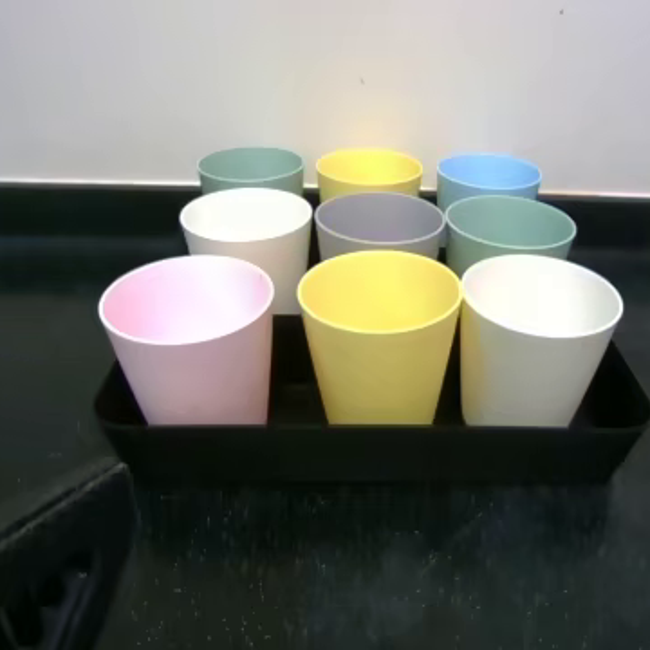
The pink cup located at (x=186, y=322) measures 6.6 cm across.
